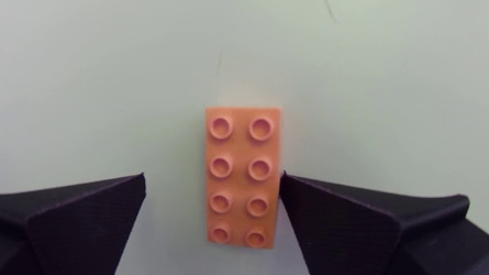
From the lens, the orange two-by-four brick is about 10.0 cm away.
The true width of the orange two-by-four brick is 3.1 cm.
